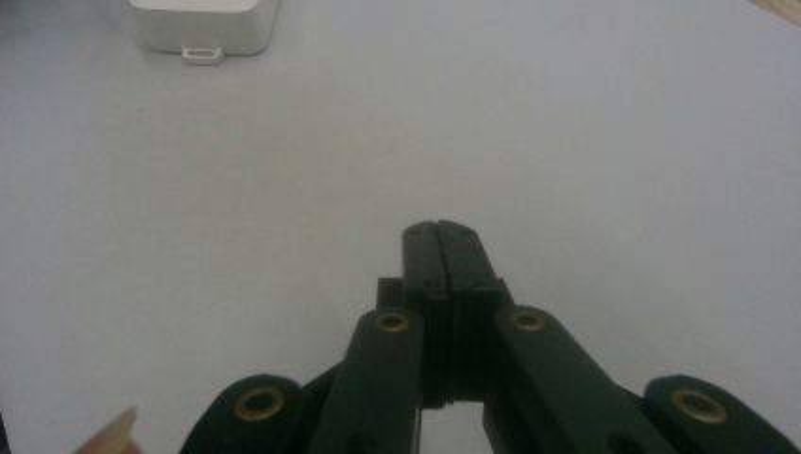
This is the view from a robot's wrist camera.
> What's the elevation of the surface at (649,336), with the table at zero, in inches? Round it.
0 inches.
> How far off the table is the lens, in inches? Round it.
6 inches.
